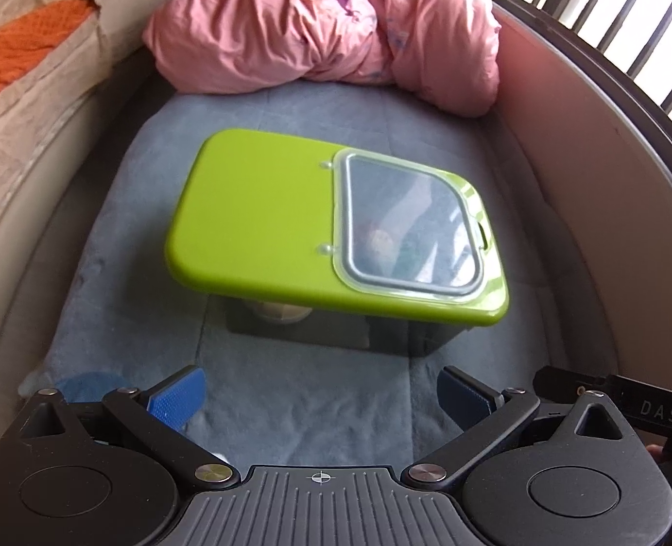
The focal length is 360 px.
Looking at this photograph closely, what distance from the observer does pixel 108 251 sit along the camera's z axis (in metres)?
0.426

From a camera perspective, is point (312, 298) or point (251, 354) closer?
point (312, 298)

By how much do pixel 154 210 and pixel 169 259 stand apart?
8.77 inches

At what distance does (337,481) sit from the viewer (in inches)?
2.38

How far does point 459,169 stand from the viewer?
74.3 cm

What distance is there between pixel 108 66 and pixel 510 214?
110.4 cm

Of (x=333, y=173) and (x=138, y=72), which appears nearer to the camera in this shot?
(x=333, y=173)

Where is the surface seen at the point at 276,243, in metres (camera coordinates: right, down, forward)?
(-0.055, -0.028, 0.338)

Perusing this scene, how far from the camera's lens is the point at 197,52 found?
58.3 centimetres

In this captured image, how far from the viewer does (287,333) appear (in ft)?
1.449

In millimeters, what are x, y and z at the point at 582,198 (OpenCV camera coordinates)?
(485, -148, 584)

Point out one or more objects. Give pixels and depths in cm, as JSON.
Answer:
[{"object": "crumpled pink quilt", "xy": [319, 27], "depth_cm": 58.8}, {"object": "lime-green plastic lid", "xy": [266, 217], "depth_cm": 35.1}]

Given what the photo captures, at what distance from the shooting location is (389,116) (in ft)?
2.623

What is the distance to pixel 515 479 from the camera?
2.18 inches

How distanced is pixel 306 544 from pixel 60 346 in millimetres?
444

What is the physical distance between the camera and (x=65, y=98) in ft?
2.011

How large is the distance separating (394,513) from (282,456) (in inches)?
14.01

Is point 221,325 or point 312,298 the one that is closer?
point 312,298
